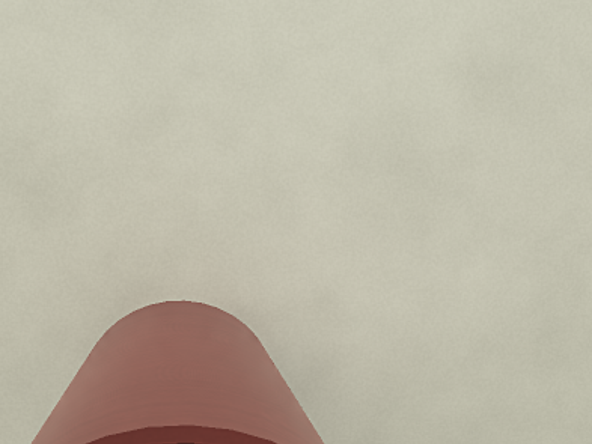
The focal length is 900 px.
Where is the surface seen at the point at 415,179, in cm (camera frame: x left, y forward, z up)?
(-3.0, 23.4, 1.1)

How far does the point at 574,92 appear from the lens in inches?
9.20

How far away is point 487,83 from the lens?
23.0cm

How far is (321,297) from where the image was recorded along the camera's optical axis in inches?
9.34

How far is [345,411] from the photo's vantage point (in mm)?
245

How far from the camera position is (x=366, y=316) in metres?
0.24

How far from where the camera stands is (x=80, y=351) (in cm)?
23.3

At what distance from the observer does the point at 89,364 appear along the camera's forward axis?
0.20m

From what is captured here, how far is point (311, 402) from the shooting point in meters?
0.24

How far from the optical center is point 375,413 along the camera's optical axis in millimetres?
247
